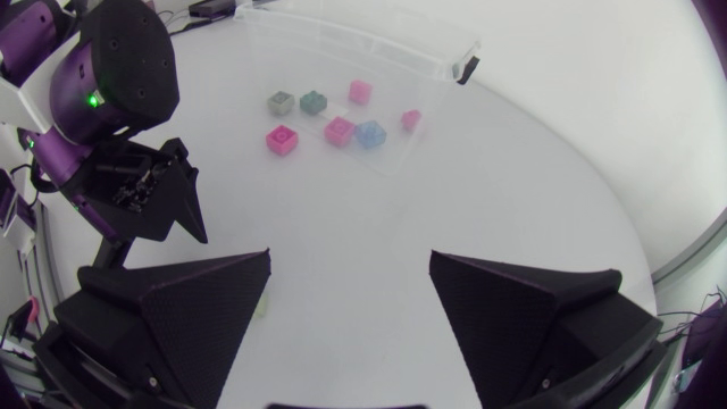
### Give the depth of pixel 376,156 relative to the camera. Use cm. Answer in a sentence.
The distance between the lens and pixel 376,156 is 32.6 cm.

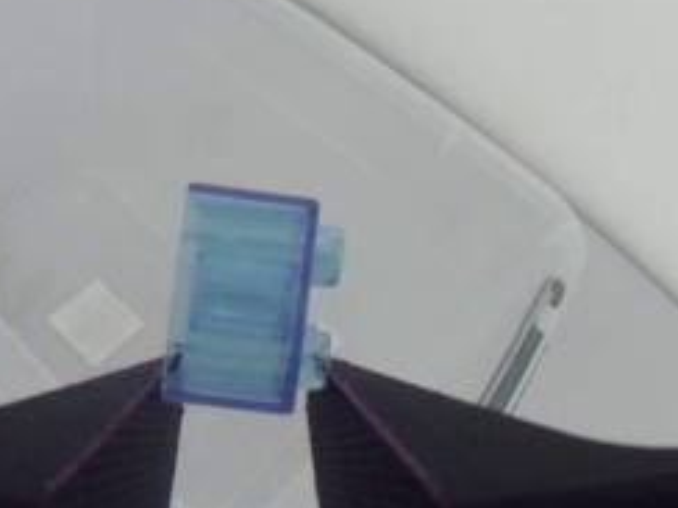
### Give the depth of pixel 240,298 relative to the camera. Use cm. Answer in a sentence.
The distance between the lens and pixel 240,298 is 9.7 cm.

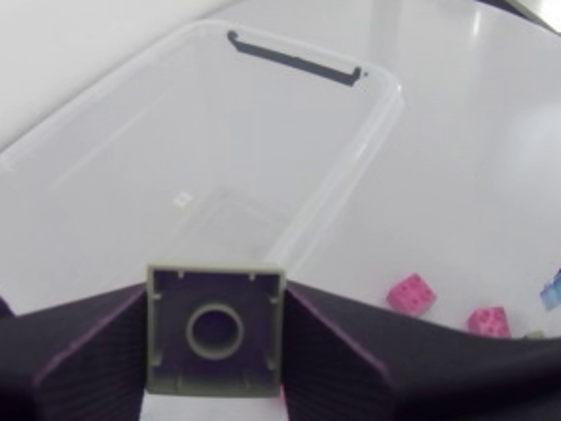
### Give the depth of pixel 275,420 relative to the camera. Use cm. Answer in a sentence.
The distance between the lens and pixel 275,420 is 30.3 cm.

